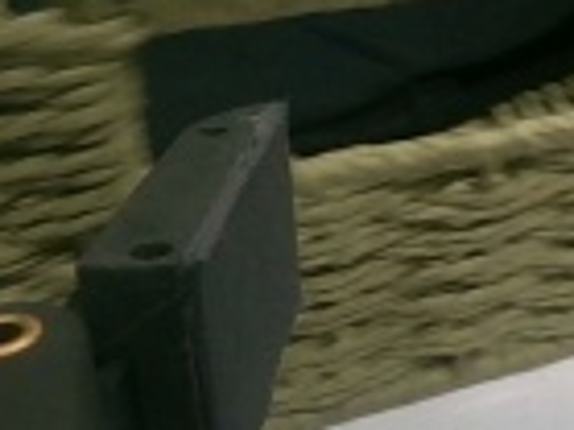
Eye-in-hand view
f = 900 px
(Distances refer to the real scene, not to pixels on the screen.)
[INFO] the spot at [381, 233] → the spot at [559, 390] length: 7 centimetres
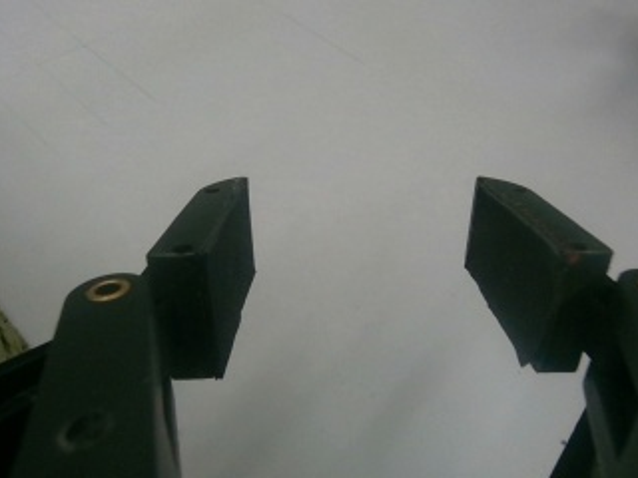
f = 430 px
[INFO] the spot at [220, 353] → the spot at [162, 222] length: 14 centimetres
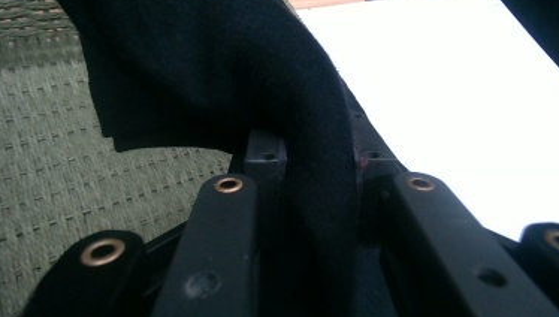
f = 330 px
[INFO] the spot at [465, 115] → the spot at [3, 132] length: 50 centimetres
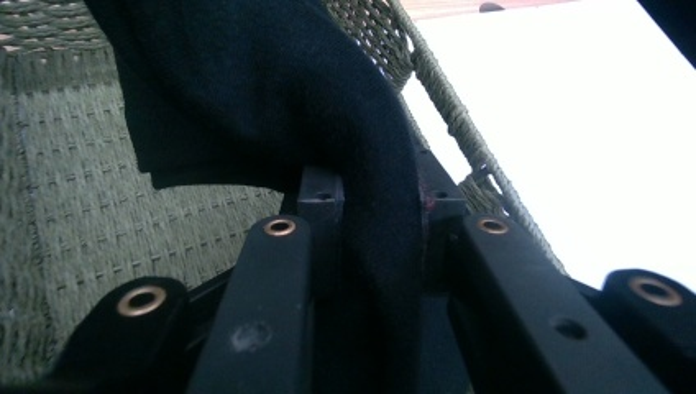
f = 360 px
[INFO] the spot at [453, 45] → the spot at [627, 143] length: 23 centimetres
